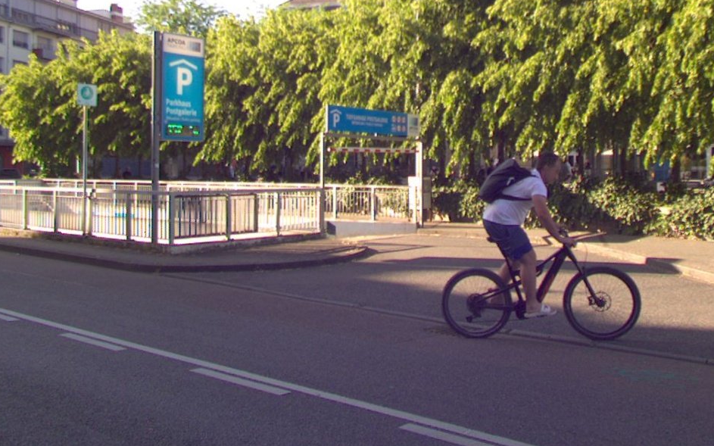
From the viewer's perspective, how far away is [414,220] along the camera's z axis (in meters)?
19.5

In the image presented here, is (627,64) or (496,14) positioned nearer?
(627,64)

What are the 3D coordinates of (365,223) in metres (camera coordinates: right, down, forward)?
(0.22, 0.00, 20.50)

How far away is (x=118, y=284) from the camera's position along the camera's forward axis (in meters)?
10.8

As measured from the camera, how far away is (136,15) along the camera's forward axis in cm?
5234

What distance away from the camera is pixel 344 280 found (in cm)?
1127

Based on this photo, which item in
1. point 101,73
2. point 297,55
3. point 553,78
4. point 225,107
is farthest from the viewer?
point 101,73

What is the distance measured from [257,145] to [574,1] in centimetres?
1461

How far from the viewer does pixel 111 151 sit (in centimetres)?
3395

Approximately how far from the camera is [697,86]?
14359 mm

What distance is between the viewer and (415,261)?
13.3m

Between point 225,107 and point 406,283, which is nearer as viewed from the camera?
point 406,283

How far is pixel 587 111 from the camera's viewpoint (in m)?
16.1

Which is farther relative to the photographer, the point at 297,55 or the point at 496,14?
the point at 297,55

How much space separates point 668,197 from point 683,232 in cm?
126

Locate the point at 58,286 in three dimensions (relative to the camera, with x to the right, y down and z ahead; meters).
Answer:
(-4.11, 0.84, 10.48)

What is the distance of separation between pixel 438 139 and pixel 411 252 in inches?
244

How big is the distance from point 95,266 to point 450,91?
378 inches

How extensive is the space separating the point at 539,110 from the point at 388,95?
5.13 meters

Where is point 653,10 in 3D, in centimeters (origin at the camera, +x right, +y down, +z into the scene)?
(597, -418, 1499)

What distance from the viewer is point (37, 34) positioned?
72910 millimetres

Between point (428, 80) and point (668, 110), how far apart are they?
22.8 ft

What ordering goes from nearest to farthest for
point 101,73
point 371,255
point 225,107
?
point 371,255, point 225,107, point 101,73
